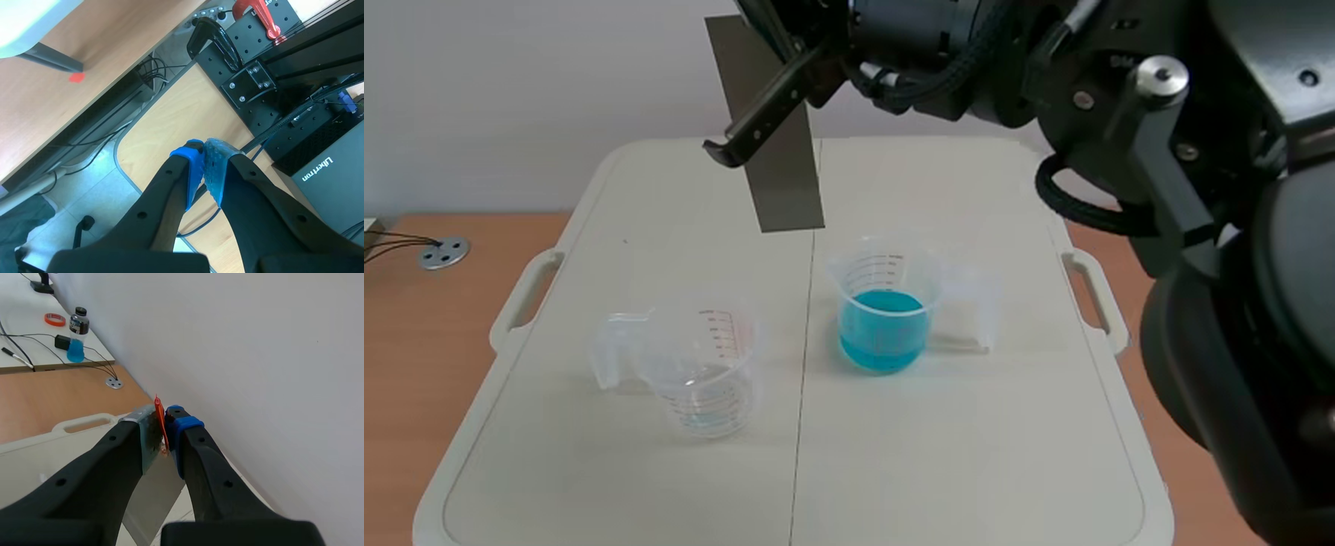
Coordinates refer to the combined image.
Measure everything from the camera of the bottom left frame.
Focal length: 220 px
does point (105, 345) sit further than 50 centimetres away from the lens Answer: yes
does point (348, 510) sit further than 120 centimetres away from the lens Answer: no
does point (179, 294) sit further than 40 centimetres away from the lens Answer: yes
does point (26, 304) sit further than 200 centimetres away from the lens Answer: no
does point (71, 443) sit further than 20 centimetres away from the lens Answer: yes
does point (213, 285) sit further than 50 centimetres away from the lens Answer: yes
